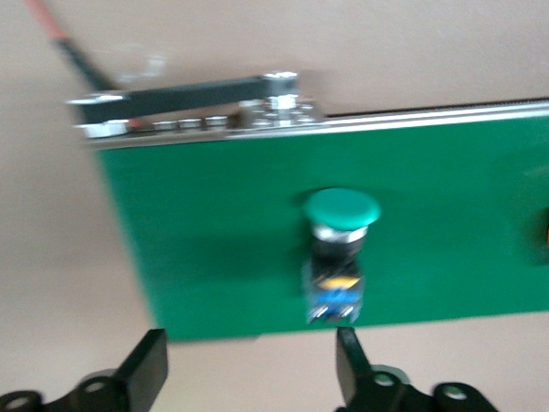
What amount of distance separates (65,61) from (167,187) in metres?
0.119

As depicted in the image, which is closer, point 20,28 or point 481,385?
point 20,28

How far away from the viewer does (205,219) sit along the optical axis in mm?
217

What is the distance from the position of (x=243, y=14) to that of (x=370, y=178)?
0.133 meters

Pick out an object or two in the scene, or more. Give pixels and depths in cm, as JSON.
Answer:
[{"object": "green button", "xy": [337, 249], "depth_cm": 21.0}]

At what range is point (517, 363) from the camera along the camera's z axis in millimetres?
390

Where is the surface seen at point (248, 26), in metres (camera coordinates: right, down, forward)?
(-0.017, -0.117, 0.229)

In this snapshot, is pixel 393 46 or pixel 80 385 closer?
pixel 80 385

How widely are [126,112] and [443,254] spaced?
210 mm

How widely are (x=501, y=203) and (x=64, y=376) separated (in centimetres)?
44.2

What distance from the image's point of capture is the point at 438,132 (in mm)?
193

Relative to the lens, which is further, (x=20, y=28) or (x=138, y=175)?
(x=20, y=28)

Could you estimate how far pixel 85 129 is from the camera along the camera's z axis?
194 mm

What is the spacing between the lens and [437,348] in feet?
1.231

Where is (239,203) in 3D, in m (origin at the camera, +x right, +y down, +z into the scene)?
(-0.021, -0.002, 0.212)

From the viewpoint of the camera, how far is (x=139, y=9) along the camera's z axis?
0.732 feet

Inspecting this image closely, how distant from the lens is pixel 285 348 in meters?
0.368

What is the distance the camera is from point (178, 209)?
21.4 cm
